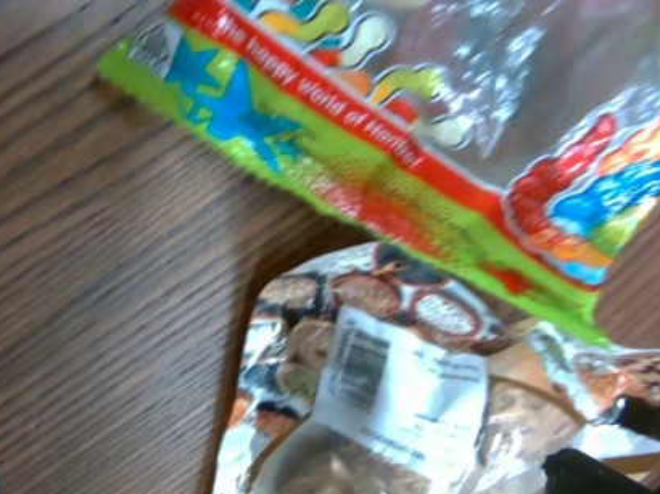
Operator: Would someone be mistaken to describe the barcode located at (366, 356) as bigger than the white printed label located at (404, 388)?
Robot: yes
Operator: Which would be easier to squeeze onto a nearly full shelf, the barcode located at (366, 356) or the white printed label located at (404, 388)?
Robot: the barcode
